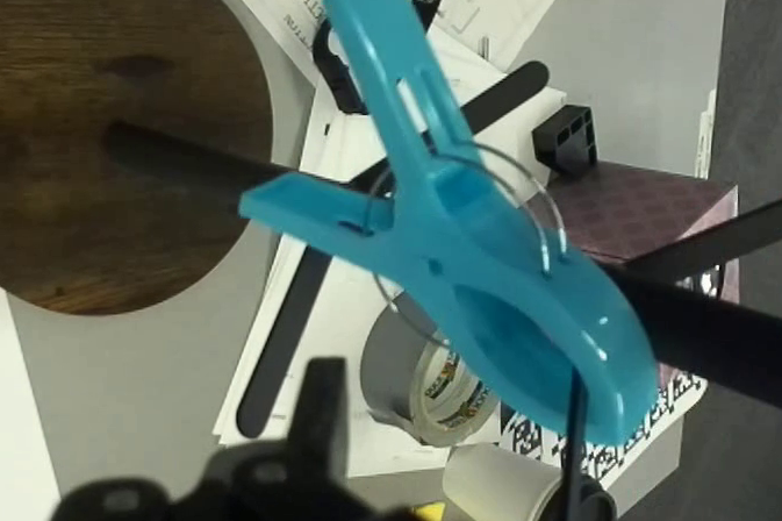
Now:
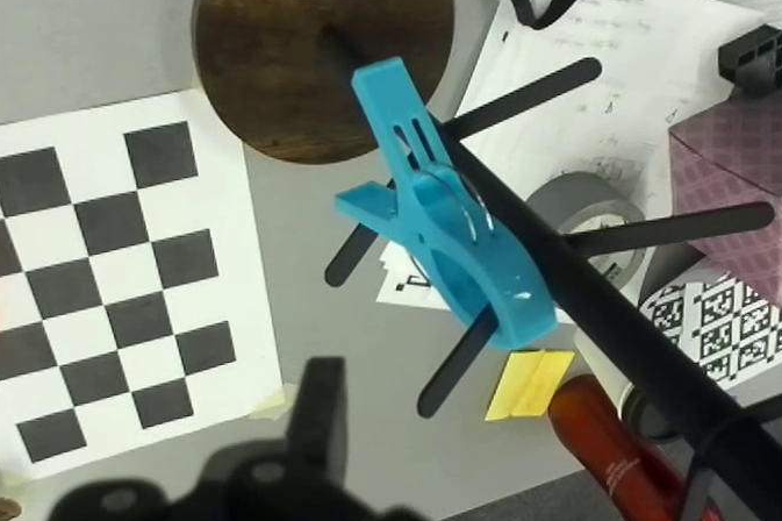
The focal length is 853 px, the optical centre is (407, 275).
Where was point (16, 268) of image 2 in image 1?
out of view
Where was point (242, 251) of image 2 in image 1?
[21, 460]
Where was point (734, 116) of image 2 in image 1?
[563, 199]
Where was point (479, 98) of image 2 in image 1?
hidden
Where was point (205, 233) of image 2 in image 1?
out of view
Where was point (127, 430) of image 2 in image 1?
out of view
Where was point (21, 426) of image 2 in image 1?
out of view
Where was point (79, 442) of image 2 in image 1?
out of view
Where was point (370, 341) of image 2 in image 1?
out of view
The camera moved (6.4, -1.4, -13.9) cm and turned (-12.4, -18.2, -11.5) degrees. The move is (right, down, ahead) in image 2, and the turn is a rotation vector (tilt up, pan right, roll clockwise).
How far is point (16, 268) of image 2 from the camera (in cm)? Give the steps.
Same point in image 1: out of view, so can't triangulate
Depth by eye ≈ 54.3 cm
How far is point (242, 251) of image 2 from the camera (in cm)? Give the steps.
Same point in image 1: (21, 460)
Lens distortion: small
Without the rotation = (21, 460) rotated by (12.4, 18.2, 11.5) degrees = (310, 218)
Disparity in x = 310 - 242 = 68 px
Pixels from centre = 310 - 407 = -97 px
Depth = (focal length * move right - pixels from centre * move ahead) / disparity = (853 * 6.4 - (-97) * (-13.9)) / 68 = (5459.2 - 1348.3) / 68 = 4110.9 / 68 = 60.5 cm
